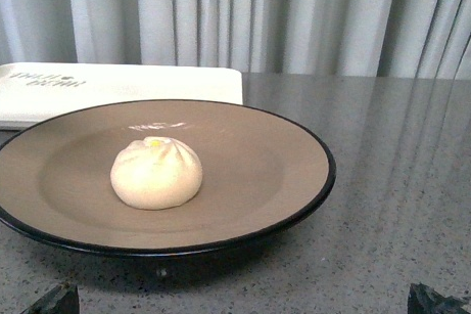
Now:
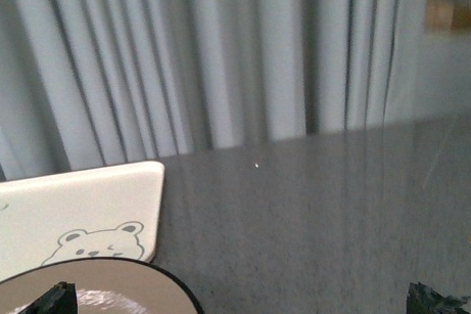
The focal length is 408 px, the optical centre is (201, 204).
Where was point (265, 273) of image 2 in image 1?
[349, 155]
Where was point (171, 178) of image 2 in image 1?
[245, 86]
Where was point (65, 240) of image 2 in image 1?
hidden
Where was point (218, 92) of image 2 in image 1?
[302, 16]
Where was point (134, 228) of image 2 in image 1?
hidden
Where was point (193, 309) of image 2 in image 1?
[310, 137]
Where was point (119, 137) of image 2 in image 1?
[197, 43]
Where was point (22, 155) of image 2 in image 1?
[100, 43]
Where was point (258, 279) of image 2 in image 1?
[344, 158]
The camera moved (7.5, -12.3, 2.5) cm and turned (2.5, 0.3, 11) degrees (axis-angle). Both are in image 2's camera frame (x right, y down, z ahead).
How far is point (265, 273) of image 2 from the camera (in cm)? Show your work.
Match in image 1: (349, 155)
Lens distortion: small
With the camera's turn undone = (349, 155) rotated by (-2.5, -0.3, -11) degrees = (335, 146)
Disparity in y = 146 − 273 = -127 px
Pixels from centre = 146 − 204 = -58 px
Depth = (focal length × move down − pixels from centre × move ahead) ÷ disparity = (408 × (-12.3) − (-58) × 2.5) ÷ (-127) = (-5018.4 − (-145)) ÷ (-127) = -4873.4 ÷ (-127) = 38.4 cm
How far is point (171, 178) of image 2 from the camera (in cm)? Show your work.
Match in image 1: (245, 86)
Lens distortion: small
With the camera's turn undone = (245, 86) rotated by (-2.5, -0.3, -11) degrees = (221, 99)
Disparity in y = 99 − 178 = -79 px
Pixels from centre = 99 − 204 = -105 px
Depth = (focal length × move down − pixels from centre × move ahead) ÷ disparity = (408 × (-12.3) − (-105) × 2.5) ÷ (-79) = (-5018.4 − (-262.5)) ÷ (-79) = -4755.9 ÷ (-79) = 60.2 cm
